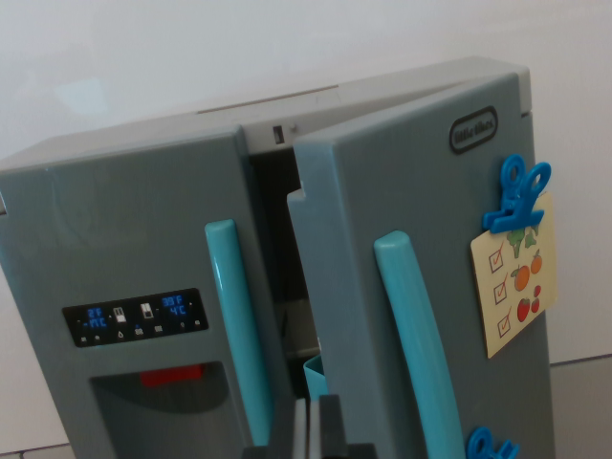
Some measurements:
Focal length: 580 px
Prompt: Not the length, the width: how wide is the black display panel near <135, 318>? Answer in a sentence.
Response: The physical width of the black display panel near <135, 318> comes out to 2.7 cm.

Prompt: I want to know how far the checklist card near <513, 277> is from the camera. Answer in a sentence.
Response: The checklist card near <513, 277> sits 34.3 cm from the camera.

Prompt: Estimate depth: the teal handle near <239, 326>. Answer in a sentence.
Response: From where the picture was taken, the teal handle near <239, 326> is about 34.4 cm away.

